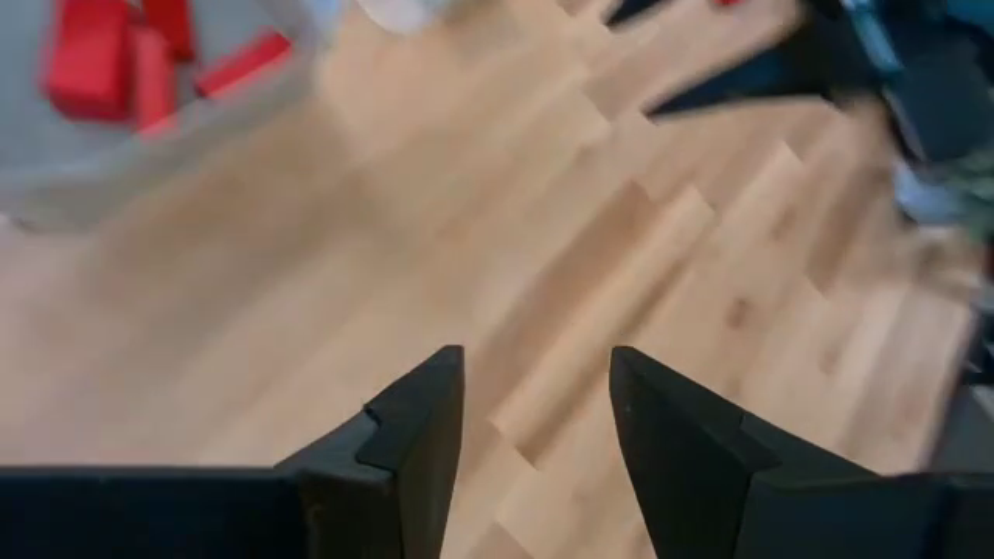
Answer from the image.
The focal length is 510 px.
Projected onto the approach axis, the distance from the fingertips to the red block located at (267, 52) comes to 22.5 cm.
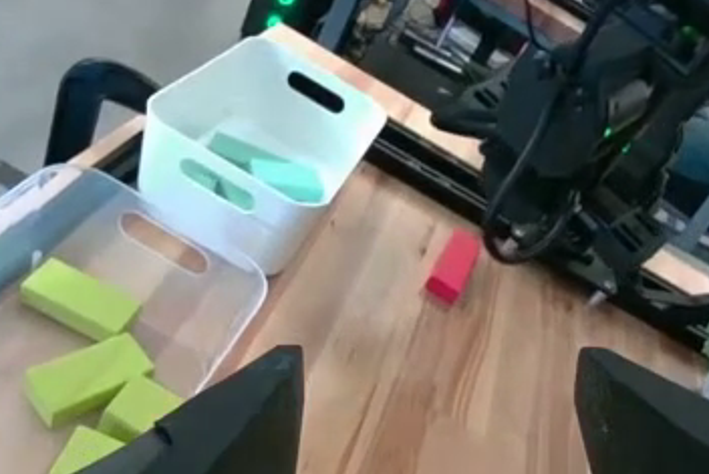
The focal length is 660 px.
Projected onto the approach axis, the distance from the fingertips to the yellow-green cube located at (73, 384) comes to 19.7 cm.
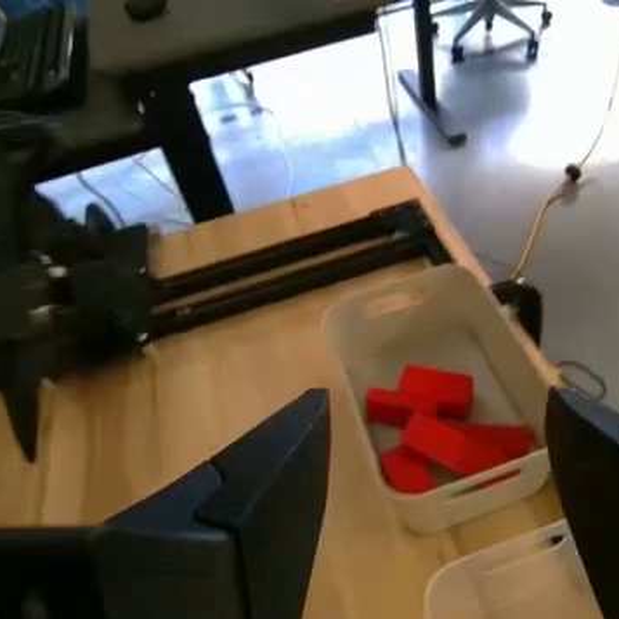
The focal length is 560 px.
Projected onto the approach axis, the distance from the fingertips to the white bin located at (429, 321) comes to 39.6 cm.
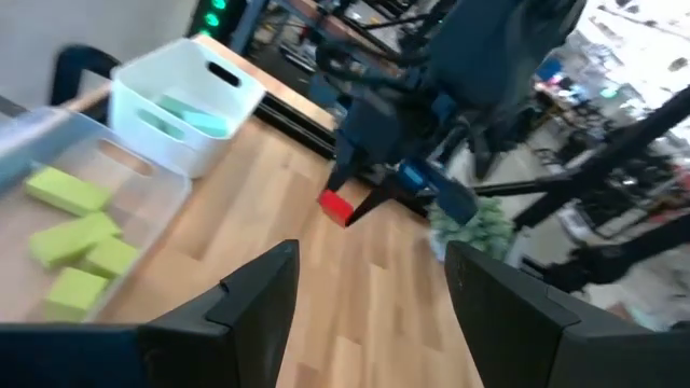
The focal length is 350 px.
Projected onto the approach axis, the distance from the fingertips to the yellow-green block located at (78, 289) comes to 12.8 cm.
